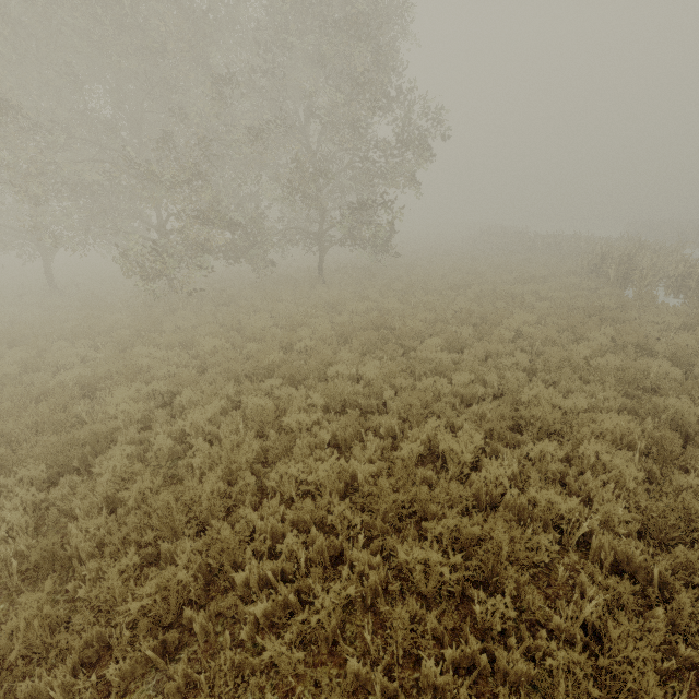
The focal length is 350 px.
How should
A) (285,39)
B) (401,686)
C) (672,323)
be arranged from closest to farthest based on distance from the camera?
(401,686), (672,323), (285,39)

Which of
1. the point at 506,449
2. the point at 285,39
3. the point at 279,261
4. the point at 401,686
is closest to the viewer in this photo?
the point at 401,686

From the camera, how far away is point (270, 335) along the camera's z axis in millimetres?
10695

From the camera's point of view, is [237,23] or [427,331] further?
[237,23]

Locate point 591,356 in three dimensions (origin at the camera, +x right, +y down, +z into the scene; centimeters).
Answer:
(585, 17, 845)

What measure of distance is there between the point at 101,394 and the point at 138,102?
13726 mm

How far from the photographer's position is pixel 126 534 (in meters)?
4.34

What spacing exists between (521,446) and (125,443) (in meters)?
6.58

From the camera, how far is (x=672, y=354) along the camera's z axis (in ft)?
27.2

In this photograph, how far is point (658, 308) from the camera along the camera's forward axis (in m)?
12.3

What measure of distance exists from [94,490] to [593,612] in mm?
6002

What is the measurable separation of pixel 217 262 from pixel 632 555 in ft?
94.9

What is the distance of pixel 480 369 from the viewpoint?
311 inches

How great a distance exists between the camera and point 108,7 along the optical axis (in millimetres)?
10562

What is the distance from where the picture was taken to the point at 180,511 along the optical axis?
4.48 metres

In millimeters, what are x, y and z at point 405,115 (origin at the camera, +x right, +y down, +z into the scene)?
(2243, -9342, 13938)

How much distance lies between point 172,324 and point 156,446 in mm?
6935

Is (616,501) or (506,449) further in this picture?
(506,449)

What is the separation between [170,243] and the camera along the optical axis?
13891mm

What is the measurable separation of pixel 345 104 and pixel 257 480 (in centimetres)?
1374

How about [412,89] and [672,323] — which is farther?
[412,89]

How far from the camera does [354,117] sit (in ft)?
48.2

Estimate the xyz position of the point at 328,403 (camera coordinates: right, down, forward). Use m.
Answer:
(-0.43, 1.10, 7.09)
